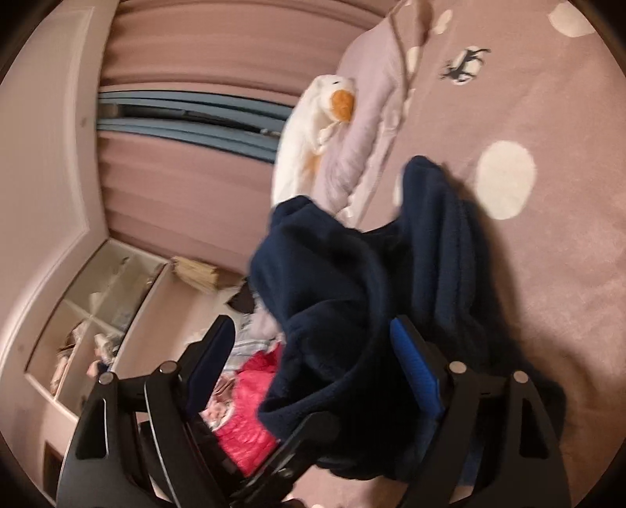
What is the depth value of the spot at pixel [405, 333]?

9.4 cm

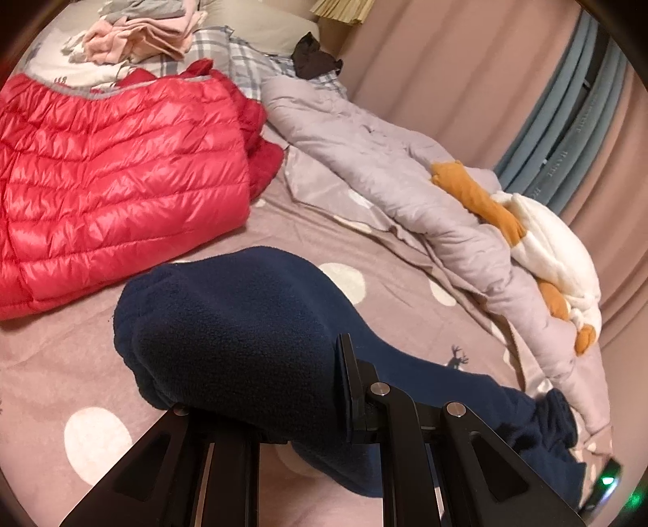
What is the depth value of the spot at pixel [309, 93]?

59.6 cm

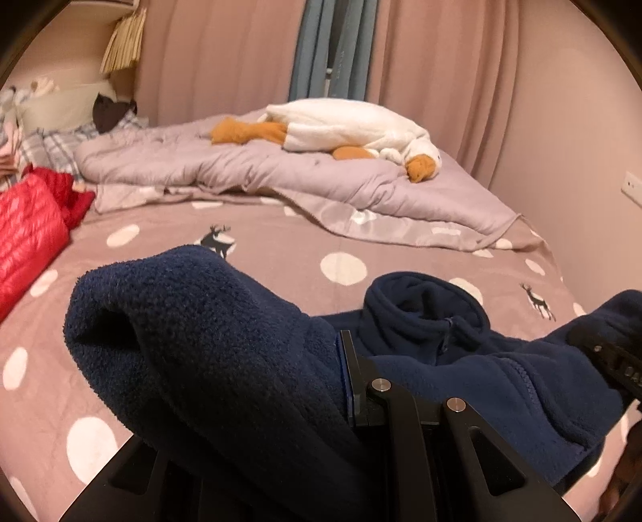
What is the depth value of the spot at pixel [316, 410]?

6.9 cm

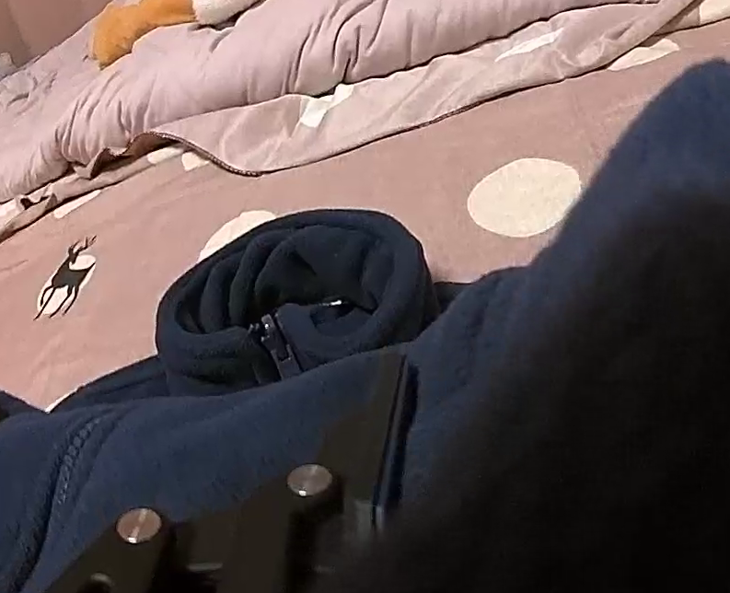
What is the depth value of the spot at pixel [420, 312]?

22.3 cm

